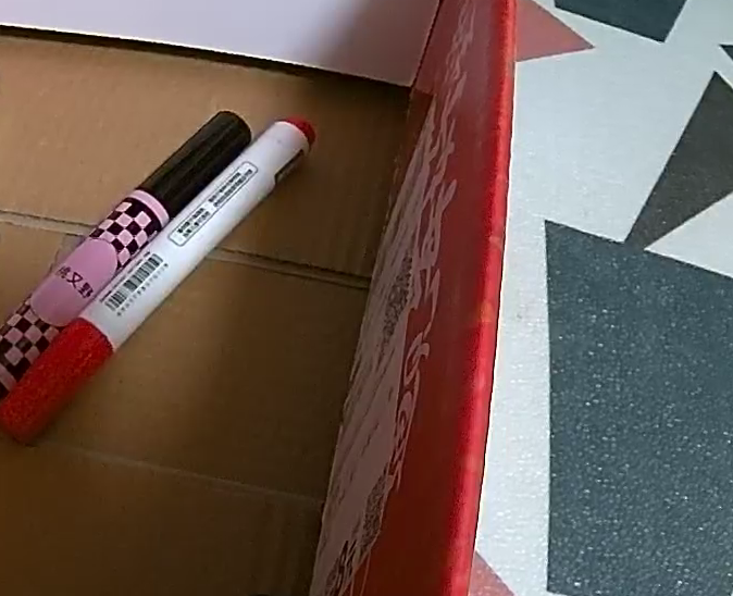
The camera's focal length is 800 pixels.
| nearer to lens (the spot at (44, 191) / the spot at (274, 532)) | spot at (274, 532) |
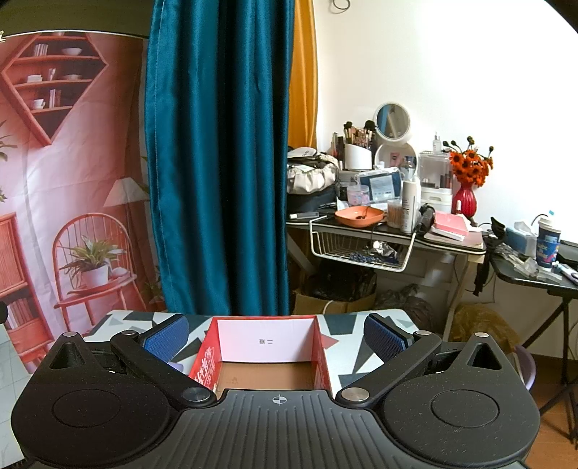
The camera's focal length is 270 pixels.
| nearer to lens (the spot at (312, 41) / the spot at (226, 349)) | spot at (226, 349) |
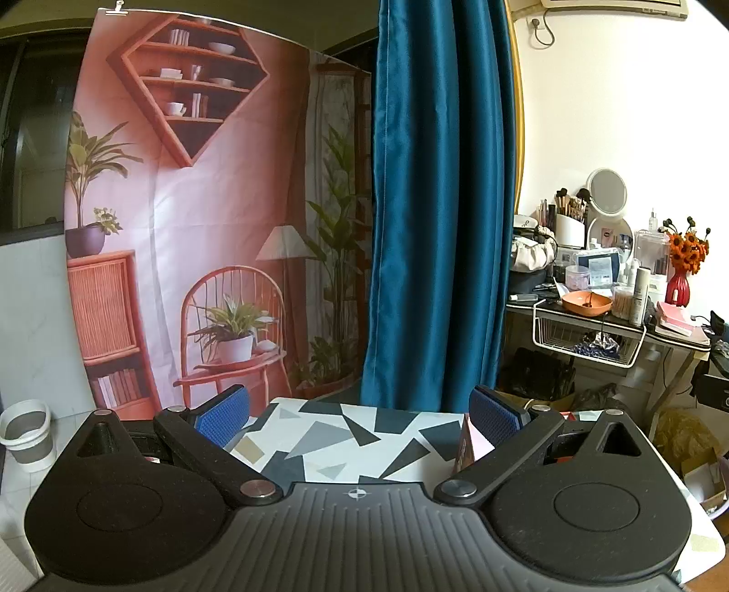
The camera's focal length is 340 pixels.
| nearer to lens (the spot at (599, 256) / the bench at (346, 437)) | bench at (346, 437) |
